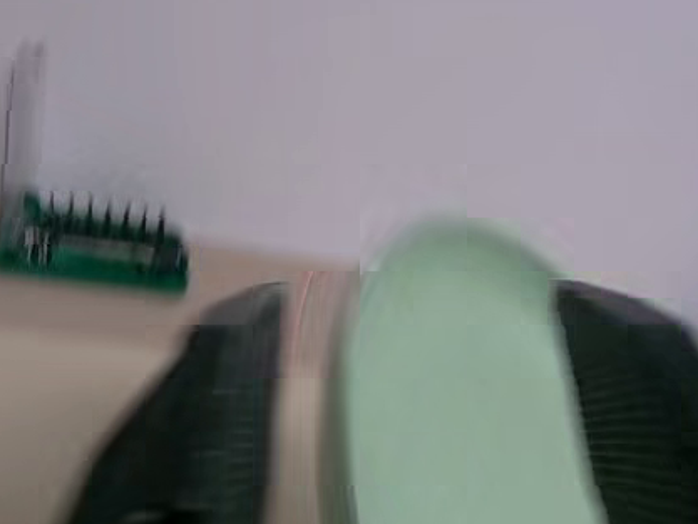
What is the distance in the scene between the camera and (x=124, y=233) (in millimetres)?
569

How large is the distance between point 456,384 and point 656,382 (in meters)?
0.138

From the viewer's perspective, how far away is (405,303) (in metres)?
0.209

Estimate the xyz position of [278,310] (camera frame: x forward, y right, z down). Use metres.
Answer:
(0.096, -0.010, 0.007)

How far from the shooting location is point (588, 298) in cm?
9.5

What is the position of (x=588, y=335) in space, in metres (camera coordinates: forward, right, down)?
(0.091, 0.033, 0.010)

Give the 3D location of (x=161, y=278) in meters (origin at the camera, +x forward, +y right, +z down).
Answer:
(0.547, -0.153, 0.013)

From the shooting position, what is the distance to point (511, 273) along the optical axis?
0.245m

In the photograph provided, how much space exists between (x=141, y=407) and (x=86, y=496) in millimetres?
10

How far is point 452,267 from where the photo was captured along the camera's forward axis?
0.753ft

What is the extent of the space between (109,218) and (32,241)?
0.077 meters

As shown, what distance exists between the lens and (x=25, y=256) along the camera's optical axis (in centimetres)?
50.8

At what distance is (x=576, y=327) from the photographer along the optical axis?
0.318ft

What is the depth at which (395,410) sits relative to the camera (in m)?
0.186

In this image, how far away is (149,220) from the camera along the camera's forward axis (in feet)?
2.024
